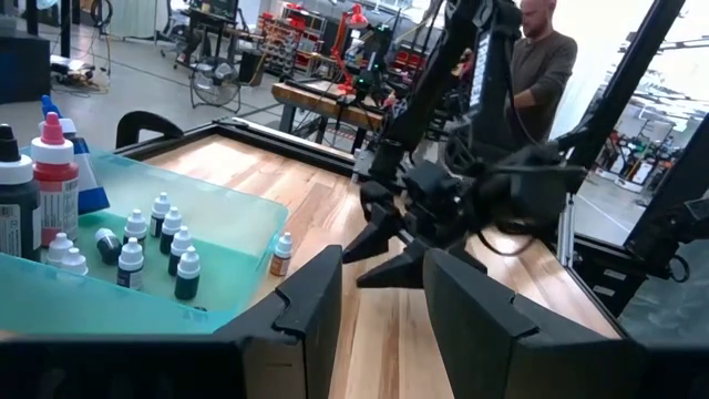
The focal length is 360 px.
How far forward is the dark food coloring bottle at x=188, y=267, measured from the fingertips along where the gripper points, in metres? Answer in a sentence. Counting only the direction the gripper points, the dark food coloring bottle at x=188, y=267 is ahead of the jaw tips by 0.171 metres.
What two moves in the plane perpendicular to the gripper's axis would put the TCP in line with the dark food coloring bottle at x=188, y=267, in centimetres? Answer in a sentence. To line the gripper up with the dark food coloring bottle at x=188, y=267 in its own frame, it should move 15.4 centimetres left and 10.0 centimetres down.
